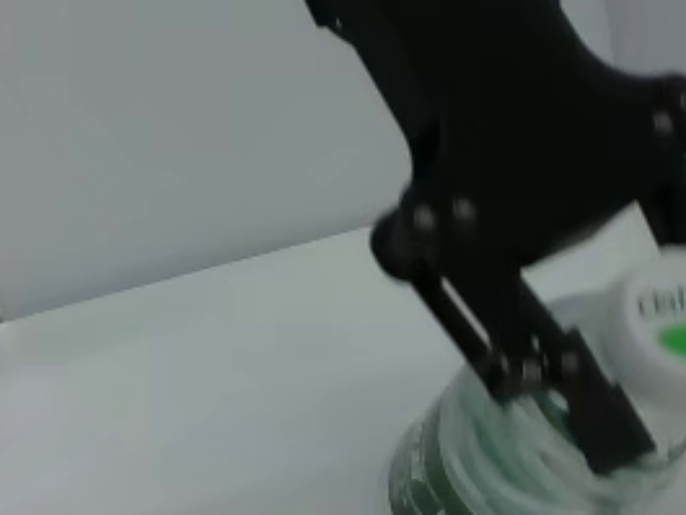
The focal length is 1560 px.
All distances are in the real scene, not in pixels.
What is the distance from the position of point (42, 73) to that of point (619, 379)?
0.541 meters

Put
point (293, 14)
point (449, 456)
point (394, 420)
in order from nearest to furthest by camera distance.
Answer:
point (449, 456) < point (394, 420) < point (293, 14)

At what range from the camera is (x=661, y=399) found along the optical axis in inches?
14.74

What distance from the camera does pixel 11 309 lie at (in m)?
0.873

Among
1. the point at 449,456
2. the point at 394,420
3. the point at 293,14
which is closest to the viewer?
the point at 449,456

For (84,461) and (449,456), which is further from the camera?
(84,461)

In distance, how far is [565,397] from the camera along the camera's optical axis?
367mm

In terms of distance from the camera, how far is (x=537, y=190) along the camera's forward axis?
1.197ft

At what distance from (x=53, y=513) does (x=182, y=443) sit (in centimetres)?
6.8

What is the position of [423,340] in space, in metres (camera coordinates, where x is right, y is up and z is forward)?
(0.037, -0.038, 0.726)

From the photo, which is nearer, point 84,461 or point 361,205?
point 84,461

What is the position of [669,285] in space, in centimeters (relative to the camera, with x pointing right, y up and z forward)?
(7.8, -0.7, 37.5)

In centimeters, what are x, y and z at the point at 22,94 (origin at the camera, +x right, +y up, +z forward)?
(-17.4, 8.8, 84.5)

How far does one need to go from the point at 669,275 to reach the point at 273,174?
547 mm

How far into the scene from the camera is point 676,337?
1.216ft

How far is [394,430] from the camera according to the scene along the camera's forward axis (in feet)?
2.061

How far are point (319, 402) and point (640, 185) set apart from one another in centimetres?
32.4

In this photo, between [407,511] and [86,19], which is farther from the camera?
[86,19]

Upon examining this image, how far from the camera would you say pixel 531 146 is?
1.202ft

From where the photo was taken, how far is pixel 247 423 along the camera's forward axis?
66.4 centimetres

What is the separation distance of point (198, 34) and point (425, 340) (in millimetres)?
250

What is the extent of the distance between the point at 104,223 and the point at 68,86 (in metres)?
0.081

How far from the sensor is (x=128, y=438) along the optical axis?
670 mm
